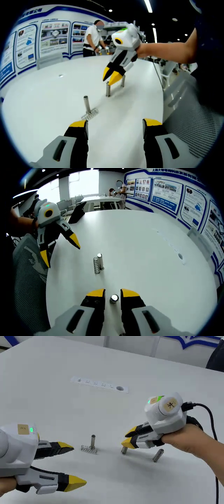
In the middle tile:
Question: Which would the camera see as farther away: the spot at pixel [108, 309] or the spot at pixel [53, 272]?
Answer: The farther one is the spot at pixel [53, 272].

Question: What distance separates the spot at pixel [108, 309] from the spot at pixel [151, 202]?
Answer: The distance is about 297.7 centimeters.

Question: Compute the depth of the spot at pixel [151, 202] in camera coordinates.
Answer: Roughly 188.1 centimeters.

